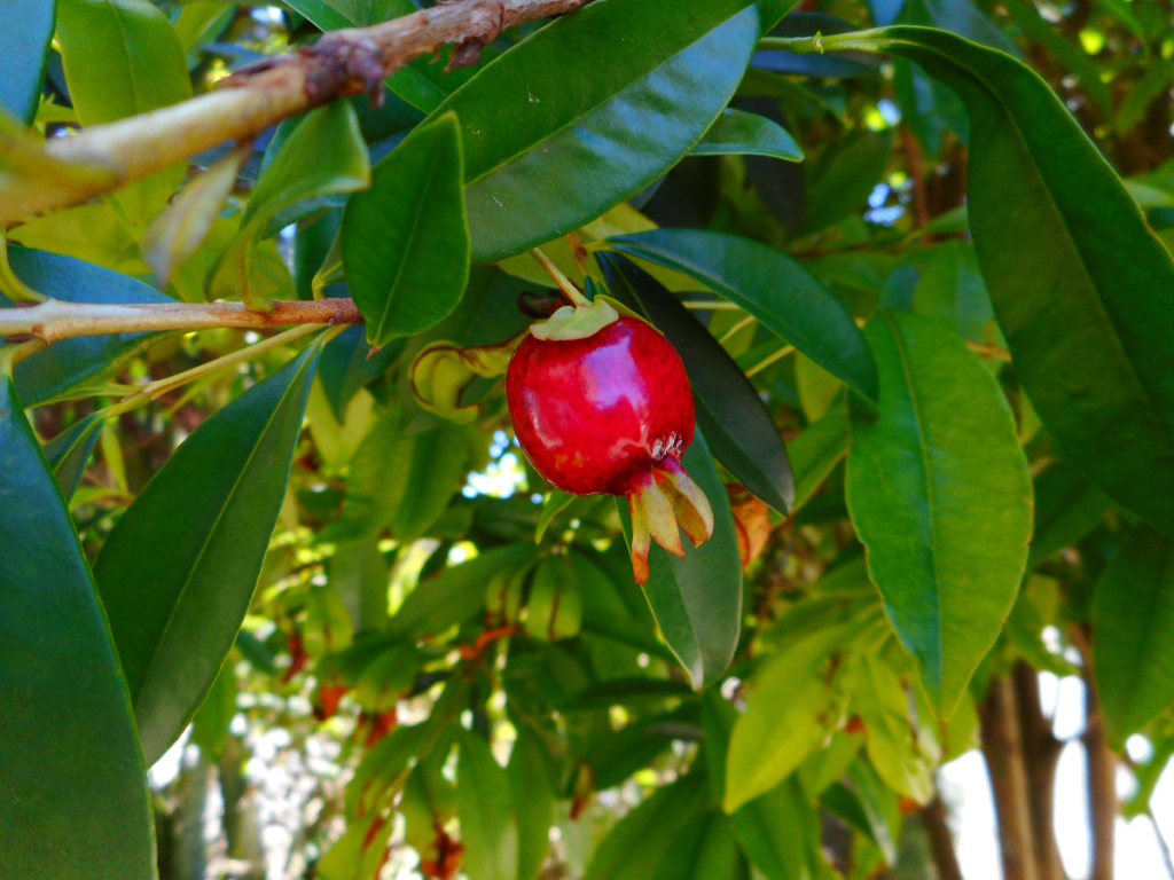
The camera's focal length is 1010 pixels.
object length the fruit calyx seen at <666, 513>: 1.6 centimetres.
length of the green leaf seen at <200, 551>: 5.8 centimetres.
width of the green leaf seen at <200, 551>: 2.0 centimetres.
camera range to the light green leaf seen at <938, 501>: 13.9 centimetres.
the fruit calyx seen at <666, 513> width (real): 1.1 centimetres.
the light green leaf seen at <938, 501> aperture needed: 2.5 centimetres.
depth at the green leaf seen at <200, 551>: 13.4 centimetres.
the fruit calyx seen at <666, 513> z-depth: 11.6 centimetres.
